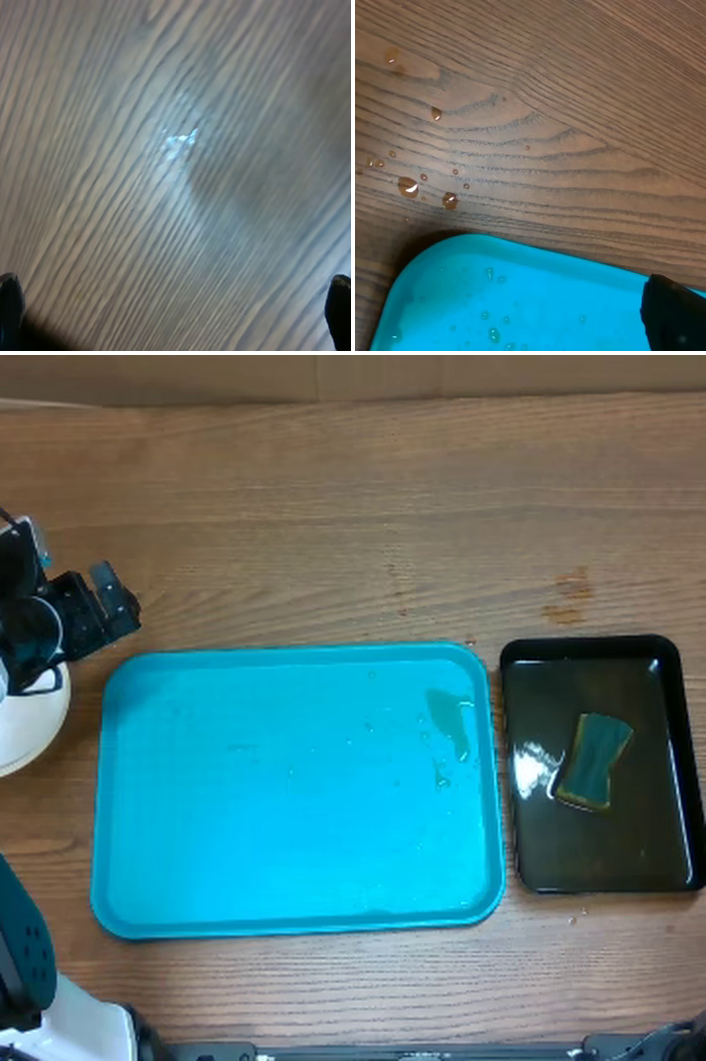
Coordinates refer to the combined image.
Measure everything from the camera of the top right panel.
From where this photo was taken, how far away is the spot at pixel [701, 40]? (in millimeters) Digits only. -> 284
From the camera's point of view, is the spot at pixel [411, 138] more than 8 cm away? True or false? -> true
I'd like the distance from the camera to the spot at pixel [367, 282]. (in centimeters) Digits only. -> 17.0
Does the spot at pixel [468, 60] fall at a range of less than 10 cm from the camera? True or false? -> false
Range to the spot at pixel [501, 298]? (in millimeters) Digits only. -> 205
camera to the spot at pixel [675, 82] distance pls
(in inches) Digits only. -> 10.7
